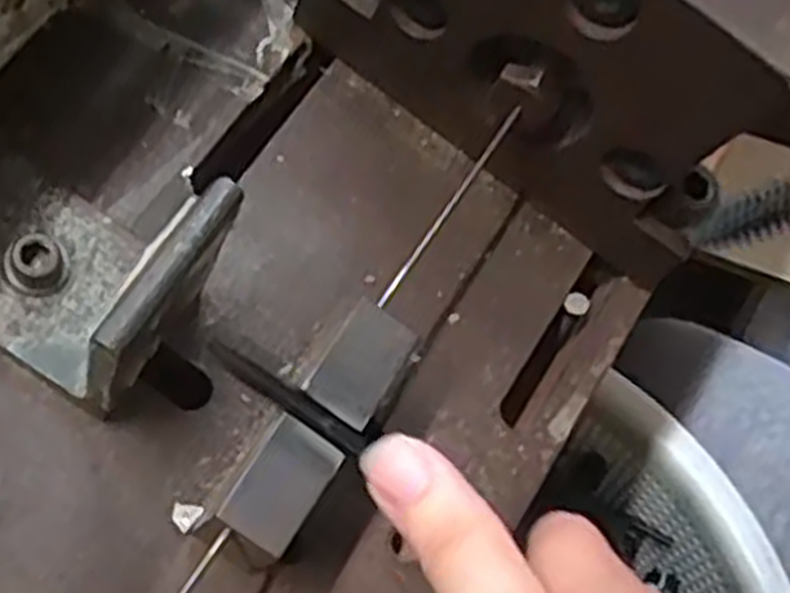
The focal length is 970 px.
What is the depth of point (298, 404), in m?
0.17
